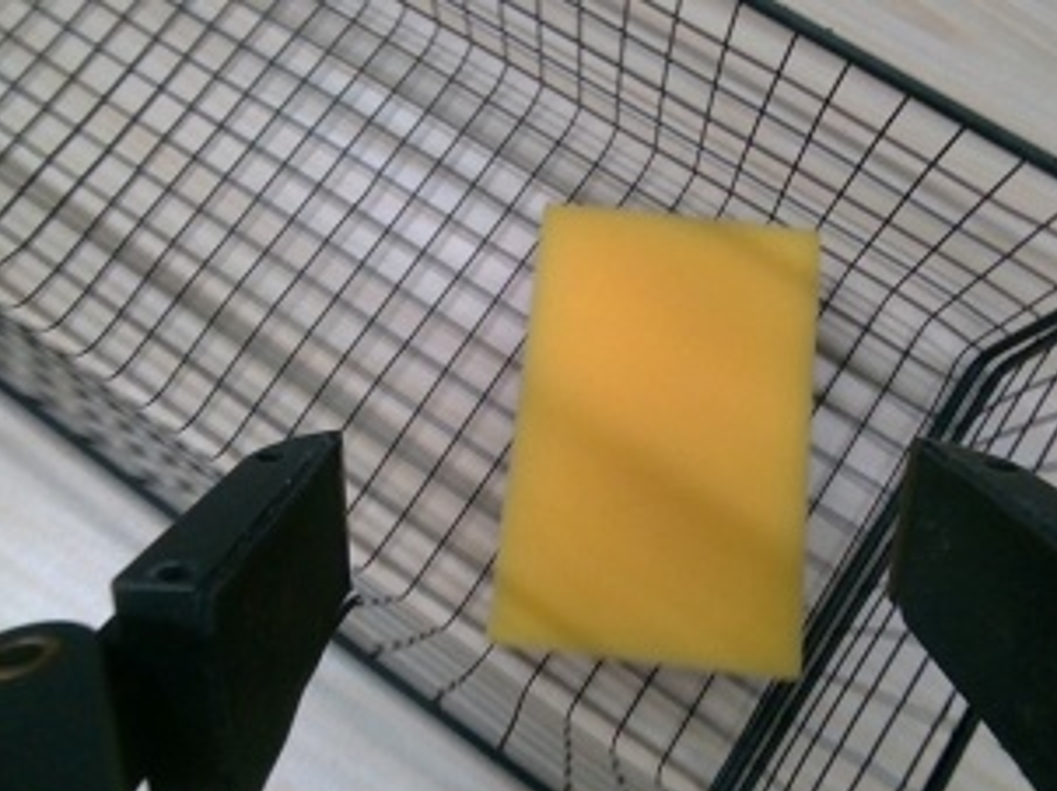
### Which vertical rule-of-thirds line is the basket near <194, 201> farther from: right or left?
right

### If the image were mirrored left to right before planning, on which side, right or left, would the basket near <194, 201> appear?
right

